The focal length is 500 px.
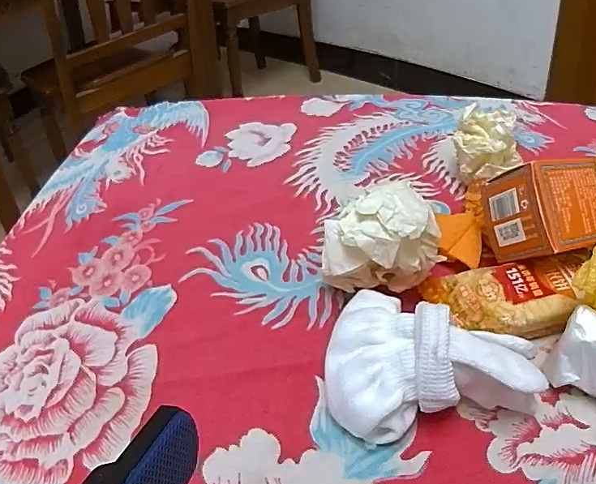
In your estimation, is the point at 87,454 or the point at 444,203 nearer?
the point at 87,454

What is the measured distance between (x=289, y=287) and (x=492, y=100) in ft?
0.98

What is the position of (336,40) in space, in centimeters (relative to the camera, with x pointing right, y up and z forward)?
(12.8, 81.5, 191.2)

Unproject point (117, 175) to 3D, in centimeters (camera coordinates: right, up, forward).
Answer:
(-14.8, 5.4, 38.7)

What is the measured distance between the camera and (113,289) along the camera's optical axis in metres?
0.28

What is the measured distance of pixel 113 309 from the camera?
26.9 centimetres

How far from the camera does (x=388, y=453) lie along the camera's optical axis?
0.608 ft

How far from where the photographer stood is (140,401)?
0.721 feet

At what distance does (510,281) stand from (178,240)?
0.650 ft

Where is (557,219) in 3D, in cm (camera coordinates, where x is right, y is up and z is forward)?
(11.7, 1.1, 20.6)

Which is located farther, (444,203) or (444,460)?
(444,203)

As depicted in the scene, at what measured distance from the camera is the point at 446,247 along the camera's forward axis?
0.848 ft

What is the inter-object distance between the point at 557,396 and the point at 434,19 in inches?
64.22

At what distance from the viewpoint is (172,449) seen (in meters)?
0.10

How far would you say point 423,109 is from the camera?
0.43 metres

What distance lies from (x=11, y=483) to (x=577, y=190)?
0.31m

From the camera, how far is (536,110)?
42.0 cm

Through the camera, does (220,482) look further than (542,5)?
No

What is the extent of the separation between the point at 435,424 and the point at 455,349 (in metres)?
0.04

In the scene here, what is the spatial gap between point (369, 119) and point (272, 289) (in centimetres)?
21.2

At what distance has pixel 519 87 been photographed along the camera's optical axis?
1.45m

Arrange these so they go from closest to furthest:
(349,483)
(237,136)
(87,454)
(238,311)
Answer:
(349,483) < (87,454) < (238,311) < (237,136)

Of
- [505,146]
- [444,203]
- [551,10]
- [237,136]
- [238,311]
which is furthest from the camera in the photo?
[551,10]
